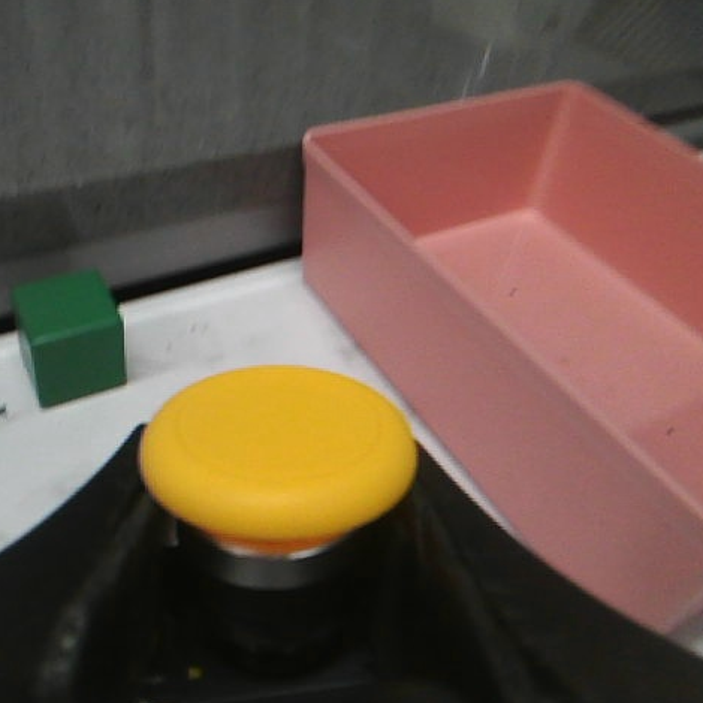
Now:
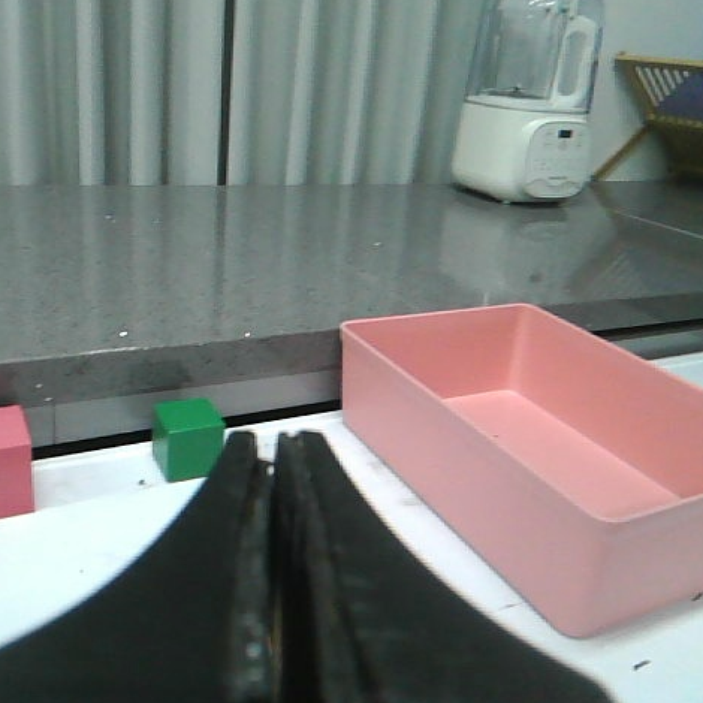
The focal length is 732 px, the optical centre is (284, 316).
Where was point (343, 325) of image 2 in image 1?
[306, 138]
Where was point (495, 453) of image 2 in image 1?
[551, 390]
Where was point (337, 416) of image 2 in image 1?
[295, 270]
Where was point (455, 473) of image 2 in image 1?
[475, 394]
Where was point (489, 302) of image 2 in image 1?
[515, 83]
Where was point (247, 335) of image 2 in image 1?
[158, 163]
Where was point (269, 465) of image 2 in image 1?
on the gripper
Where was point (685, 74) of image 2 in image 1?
out of view
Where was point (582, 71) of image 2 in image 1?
out of view
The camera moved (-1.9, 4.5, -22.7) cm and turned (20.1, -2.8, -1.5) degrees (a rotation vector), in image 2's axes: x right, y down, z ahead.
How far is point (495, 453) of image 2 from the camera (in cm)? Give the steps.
In image 1: (551, 390)
Lens distortion: small
Without the rotation = (551, 390) rotated by (-20.1, 2.8, 1.5) degrees = (619, 685)
Disparity in y = 685 - 453 = 232 px
Pixels from centre = 685 - 316 = 369 px
Depth = (focal length * move down - pixels from centre * move ahead) / disparity = (732 * 4.5 - 369 * (-22.7)) / 232 = (3294 - (-8376.3)) / 232 = 11670.3 / 232 = 50.3 cm
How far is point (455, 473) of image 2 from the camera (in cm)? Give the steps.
In image 1: (475, 394)
Lens distortion: small
Without the rotation = (475, 394) rotated by (-20.1, 2.8, 1.5) degrees = (532, 686)
Disparity in y = 686 - 473 = 213 px
Pixels from centre = 686 - 316 = 370 px
Depth = (focal length * move down - pixels from centre * move ahead) / disparity = (732 * 4.5 - 370 * (-22.7)) / 213 = (3294 - (-8399)) / 213 = 11693 / 213 = 54.9 cm
